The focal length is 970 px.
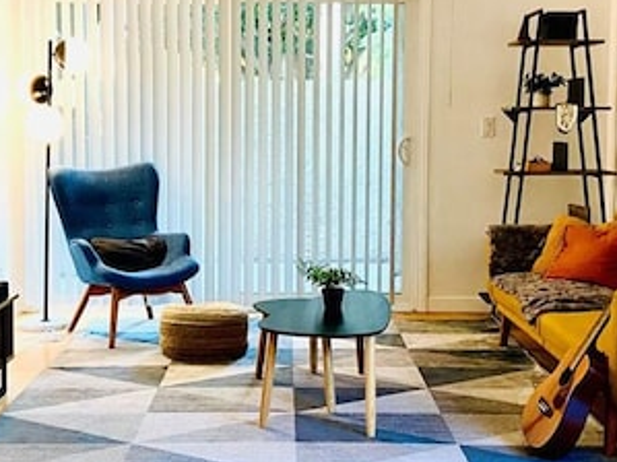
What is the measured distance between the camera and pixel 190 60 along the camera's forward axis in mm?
6127

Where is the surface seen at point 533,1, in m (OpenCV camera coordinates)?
(1.43, -1.47, 6.16)

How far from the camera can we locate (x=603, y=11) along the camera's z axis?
6166mm

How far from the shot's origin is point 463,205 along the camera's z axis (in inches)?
248

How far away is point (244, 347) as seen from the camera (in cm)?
507

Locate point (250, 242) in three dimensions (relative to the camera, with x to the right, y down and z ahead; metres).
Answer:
(-0.37, 0.07, 6.26)

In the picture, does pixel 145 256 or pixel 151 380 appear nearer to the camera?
pixel 151 380

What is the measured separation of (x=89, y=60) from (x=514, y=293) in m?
3.05

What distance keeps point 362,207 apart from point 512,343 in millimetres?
1364

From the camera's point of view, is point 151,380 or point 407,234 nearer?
point 151,380

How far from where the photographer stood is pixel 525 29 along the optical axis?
590 cm

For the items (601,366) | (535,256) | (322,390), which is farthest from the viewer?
(535,256)

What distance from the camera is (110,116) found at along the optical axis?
20.2ft

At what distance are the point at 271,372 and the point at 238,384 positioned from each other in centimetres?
71

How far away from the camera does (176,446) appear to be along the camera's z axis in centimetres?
368

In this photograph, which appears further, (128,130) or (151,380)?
(128,130)

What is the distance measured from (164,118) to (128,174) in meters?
0.48

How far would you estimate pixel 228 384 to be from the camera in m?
4.55

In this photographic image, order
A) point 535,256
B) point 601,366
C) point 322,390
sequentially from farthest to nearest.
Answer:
point 535,256 → point 322,390 → point 601,366

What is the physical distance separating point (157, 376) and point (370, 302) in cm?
112

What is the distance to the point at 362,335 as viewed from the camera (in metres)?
3.71

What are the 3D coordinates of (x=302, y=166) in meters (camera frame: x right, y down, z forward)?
(-0.04, -0.42, 6.21)

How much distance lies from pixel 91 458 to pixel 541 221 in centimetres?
366
